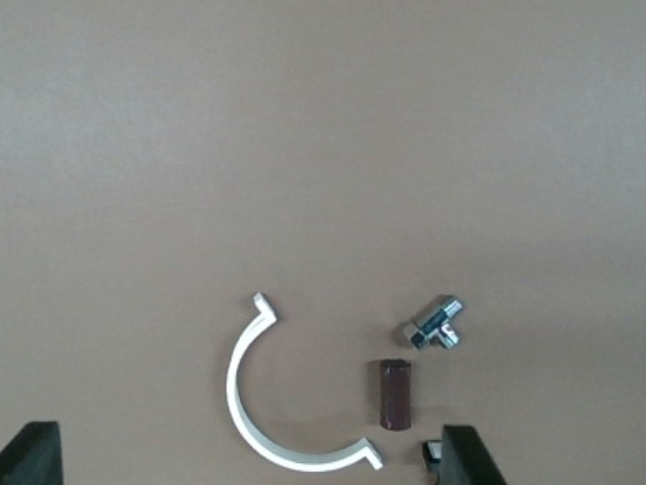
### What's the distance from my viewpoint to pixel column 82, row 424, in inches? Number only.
24.4

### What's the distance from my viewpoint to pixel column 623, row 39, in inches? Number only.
24.0

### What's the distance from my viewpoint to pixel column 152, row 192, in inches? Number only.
23.6

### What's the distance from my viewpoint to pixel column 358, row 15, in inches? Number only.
23.4

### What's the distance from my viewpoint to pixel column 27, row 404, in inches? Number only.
24.2

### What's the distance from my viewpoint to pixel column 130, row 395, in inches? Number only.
24.4

